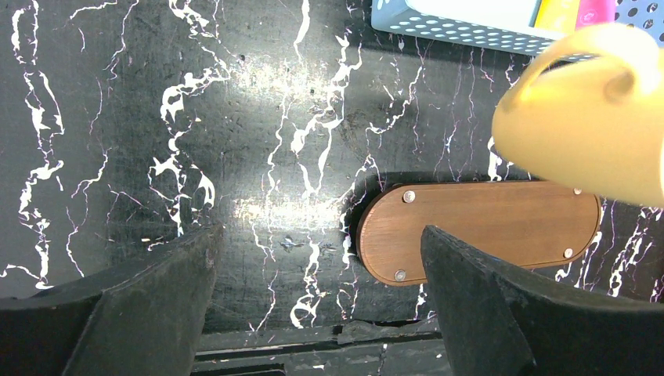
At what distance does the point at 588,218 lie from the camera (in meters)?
0.393

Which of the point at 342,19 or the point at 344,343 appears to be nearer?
the point at 342,19

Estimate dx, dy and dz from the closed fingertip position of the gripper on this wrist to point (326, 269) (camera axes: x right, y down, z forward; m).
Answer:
(0.003, 0.060, 0.185)

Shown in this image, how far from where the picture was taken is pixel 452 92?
0.337 m

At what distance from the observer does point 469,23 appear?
0.242m

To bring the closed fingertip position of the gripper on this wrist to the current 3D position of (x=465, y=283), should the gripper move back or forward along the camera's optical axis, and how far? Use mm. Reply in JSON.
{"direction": "back", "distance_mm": 45}

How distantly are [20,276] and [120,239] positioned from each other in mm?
74

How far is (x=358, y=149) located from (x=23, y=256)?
11.20 inches

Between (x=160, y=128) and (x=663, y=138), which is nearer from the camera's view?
(x=663, y=138)

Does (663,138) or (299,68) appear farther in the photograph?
(299,68)

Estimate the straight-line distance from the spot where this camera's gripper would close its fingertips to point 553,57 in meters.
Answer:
0.137

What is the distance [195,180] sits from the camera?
0.926 ft

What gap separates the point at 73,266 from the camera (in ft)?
0.877

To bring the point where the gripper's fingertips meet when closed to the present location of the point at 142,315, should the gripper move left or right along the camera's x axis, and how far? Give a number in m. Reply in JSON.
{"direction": "left", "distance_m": 0.044}

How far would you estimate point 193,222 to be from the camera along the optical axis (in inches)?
11.35

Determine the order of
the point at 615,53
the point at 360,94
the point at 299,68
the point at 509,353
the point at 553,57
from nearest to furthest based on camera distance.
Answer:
the point at 509,353 < the point at 615,53 < the point at 553,57 < the point at 299,68 < the point at 360,94

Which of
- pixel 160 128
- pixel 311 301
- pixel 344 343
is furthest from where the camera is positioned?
pixel 344 343

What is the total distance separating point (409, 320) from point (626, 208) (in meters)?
0.342

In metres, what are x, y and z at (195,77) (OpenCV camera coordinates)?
(-0.104, -0.090, 0.267)

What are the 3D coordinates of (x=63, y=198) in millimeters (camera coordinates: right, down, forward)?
(-201, 6, 256)

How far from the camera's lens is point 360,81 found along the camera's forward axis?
30.7 cm

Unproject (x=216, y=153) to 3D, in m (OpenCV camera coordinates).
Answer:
(-0.092, -0.031, 0.283)

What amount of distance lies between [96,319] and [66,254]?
0.254 meters

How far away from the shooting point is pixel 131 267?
0.094 metres

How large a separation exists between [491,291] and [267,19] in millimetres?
265

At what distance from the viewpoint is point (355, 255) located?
1.119ft
